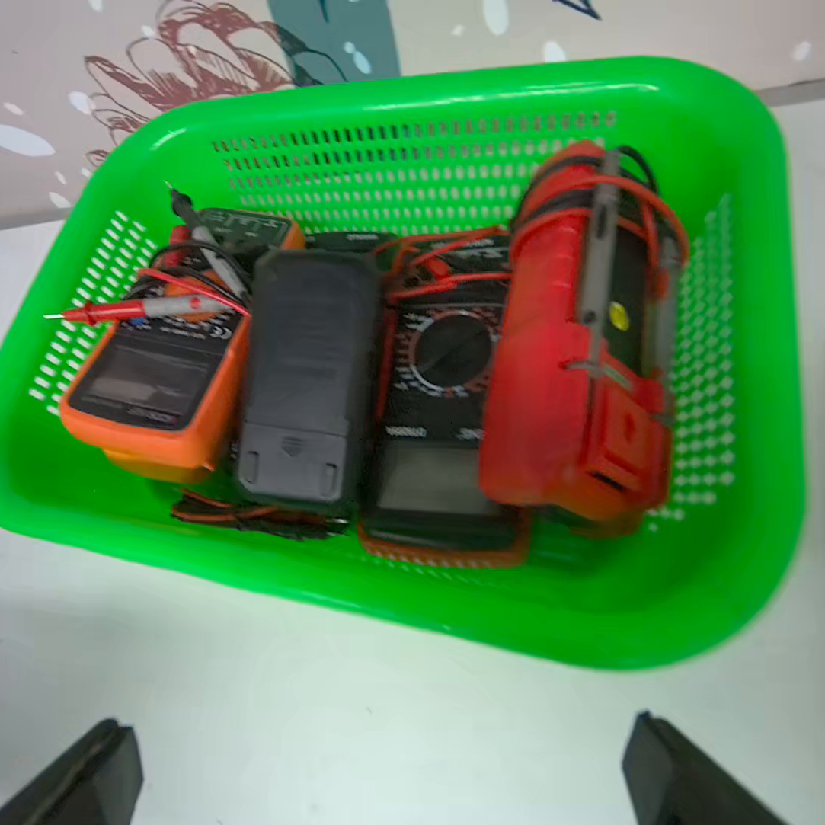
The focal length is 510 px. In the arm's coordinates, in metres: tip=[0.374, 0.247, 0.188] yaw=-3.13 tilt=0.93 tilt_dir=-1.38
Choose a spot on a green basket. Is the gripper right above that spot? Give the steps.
Green basket: pixel (417, 154)
Spot straight below the gripper: (465, 726)
Offset right in the image ≈ -0.004 m
Offset up in the image ≈ 0.289 m
Image right, in the arm's axes = (cos(yaw), sin(yaw)) = (cos(-3.13), sin(-3.13)) = (-1.000, -0.012)
Image up, in the arm's axes = (-sin(yaw), cos(yaw)) = (0.012, -1.000)
Move = offset right × image right + offset up × image up = -0.004 × (-1.000, -0.012) + 0.289 × (0.012, -1.000) = (0.007, -0.289) m
New position = tip + move = (0.374, 0.247) + (0.007, -0.289) = (0.381, -0.042) m
Distance to move = √(0.007² + (-0.289)²) = 0.289 m
Lined up (within 0.02 m)? 0.289 ≥ 0.02, so no
